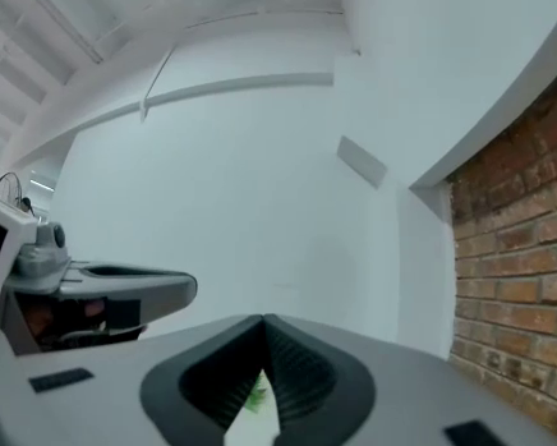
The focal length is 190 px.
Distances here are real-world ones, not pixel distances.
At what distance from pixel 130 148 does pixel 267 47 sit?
114.5 cm

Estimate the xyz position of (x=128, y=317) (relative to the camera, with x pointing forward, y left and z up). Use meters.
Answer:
(0.097, 0.097, -0.063)

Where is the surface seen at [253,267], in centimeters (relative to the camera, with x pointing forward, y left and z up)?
(74.8, 9.7, -17.9)

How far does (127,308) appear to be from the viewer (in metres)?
0.096

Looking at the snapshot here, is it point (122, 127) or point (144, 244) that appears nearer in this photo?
point (144, 244)

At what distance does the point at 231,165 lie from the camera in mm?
875

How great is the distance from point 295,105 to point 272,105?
125 mm

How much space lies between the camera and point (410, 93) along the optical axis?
500 millimetres

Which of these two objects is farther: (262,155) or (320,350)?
(262,155)

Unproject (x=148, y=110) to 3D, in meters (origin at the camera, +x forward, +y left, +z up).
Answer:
(1.085, 0.924, 0.819)

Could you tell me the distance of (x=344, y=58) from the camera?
0.798m

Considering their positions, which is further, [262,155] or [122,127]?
[122,127]

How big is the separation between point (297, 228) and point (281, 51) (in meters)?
1.144

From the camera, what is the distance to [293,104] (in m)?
0.933

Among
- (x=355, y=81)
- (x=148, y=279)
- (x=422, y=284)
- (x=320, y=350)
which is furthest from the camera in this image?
(x=355, y=81)

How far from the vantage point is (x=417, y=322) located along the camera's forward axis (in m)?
0.503

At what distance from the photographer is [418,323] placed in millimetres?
501

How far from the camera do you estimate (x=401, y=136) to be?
601 millimetres

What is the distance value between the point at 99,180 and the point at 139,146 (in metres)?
0.404

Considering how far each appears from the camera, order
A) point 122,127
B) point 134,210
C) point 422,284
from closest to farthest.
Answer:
point 422,284, point 134,210, point 122,127

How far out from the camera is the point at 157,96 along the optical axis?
1030mm

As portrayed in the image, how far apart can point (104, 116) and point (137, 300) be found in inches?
78.28

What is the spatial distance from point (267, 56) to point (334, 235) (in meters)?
1.165
